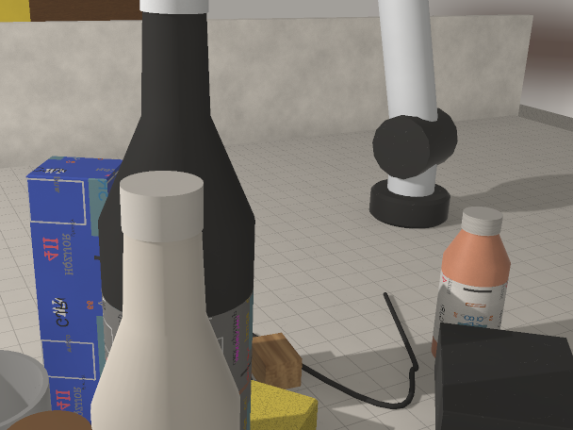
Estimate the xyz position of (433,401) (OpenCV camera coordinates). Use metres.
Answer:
(0.110, 0.138, 0.536)

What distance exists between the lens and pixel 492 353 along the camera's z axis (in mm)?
524

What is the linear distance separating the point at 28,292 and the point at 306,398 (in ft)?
1.06

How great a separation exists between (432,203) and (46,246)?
53.1cm

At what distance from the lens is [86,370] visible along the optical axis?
462 mm

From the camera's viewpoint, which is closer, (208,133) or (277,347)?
(208,133)

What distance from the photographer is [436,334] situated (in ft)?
1.93

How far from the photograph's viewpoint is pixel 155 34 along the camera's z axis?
30.9 centimetres

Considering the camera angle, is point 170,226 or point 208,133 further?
point 208,133

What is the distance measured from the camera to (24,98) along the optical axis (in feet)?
3.31

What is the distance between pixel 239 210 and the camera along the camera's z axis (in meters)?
0.34

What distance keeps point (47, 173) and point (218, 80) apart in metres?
0.75

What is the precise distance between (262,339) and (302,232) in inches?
11.49

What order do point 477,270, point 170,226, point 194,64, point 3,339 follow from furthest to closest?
1. point 3,339
2. point 477,270
3. point 194,64
4. point 170,226

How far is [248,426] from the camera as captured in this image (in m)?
0.39

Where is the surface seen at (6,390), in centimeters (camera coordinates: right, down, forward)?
(-17.0, 10.6, 43.4)

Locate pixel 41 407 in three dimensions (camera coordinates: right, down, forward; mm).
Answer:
(-132, 104, 386)

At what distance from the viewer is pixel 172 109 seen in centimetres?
31.7

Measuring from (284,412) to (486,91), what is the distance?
1.12 m

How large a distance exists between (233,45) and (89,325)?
76.8 centimetres

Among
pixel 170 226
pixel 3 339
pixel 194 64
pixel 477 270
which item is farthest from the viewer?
pixel 3 339

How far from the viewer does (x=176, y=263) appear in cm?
25.7
